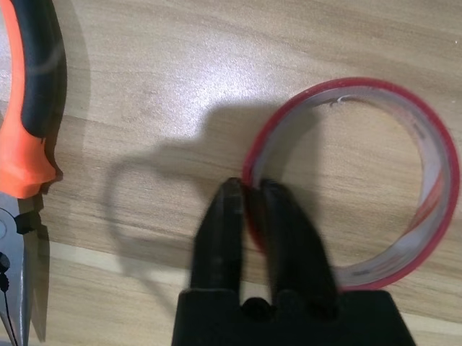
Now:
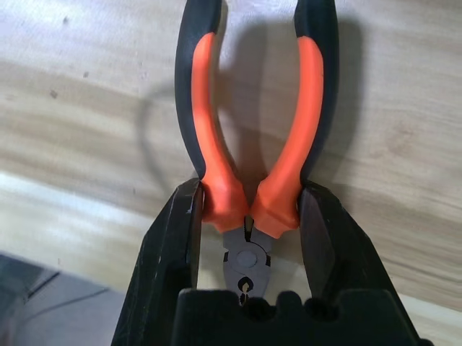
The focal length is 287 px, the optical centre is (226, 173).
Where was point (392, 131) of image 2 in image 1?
[138, 93]
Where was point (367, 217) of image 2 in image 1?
[133, 186]
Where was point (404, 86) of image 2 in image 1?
[139, 49]
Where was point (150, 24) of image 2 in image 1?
out of view
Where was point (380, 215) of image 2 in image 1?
[145, 182]
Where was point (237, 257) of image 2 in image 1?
out of view
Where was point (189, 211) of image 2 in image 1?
on the gripper
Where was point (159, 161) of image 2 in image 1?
out of view
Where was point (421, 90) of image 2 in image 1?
[155, 52]
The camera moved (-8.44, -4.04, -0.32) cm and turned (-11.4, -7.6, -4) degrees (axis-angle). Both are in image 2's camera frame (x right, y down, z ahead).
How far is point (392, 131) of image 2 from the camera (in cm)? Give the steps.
Same point in image 1: (138, 93)
Lens distortion: small
Corrected for the turn = (138, 93) rotated by (11.4, 7.6, 4) degrees = (181, 25)
Disparity in x = 181 - 392 = -211 px
Pixels from centre = 181 - 226 = -45 px
Depth = (focal length * move right - pixels from centre * move ahead) / disparity = (287 * (-8.44) - (-45) * (-0.32)) / (-211) = (-2422.28 - 14.4) / (-211) = -2436.68 / (-211) = 11.5 cm
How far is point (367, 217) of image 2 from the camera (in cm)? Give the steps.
Same point in image 1: (133, 186)
Lens distortion: small
Corrected for the turn = (133, 186) rotated by (11.4, 7.6, 4) degrees = (174, 124)
Disparity in x = 174 - 367 = -193 px
Pixels from centre = 174 - 226 = -52 px
Depth = (focal length * move right - pixels from centre * move ahead) / disparity = (287 * (-8.44) - (-52) * (-0.32)) / (-193) = (-2422.28 - 16.64) / (-193) = -2438.92 / (-193) = 12.6 cm
